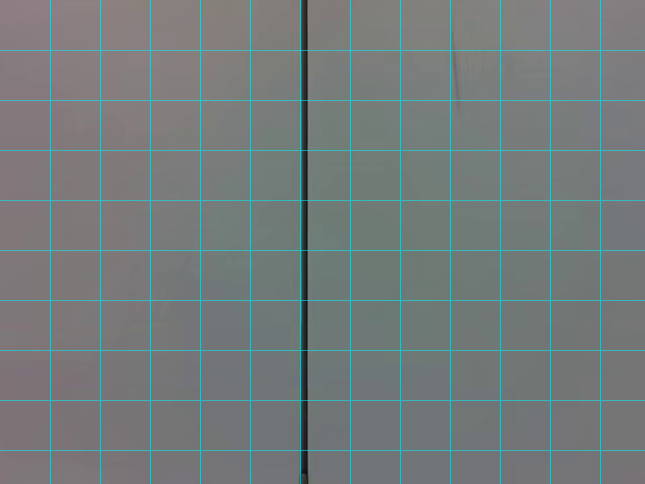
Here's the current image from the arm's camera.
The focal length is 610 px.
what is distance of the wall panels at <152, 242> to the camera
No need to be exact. Depth: 0.36m.
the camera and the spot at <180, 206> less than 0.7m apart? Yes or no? Yes
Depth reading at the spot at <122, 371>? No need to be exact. That's 0.35m.
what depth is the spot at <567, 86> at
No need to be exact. Roughly 0.34m.
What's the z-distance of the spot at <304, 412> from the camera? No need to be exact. The camera is 0.34m from the spot at <304, 412>.
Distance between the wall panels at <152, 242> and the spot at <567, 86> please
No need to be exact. About 0.25m, straight-line.
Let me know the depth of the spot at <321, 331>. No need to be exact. It's about 0.34m away.
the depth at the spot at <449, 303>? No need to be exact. 0.34m from the camera.
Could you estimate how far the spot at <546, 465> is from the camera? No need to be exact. Somewhere near 0.33m.
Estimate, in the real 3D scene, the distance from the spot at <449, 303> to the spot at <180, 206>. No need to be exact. It comes to 0.16m.
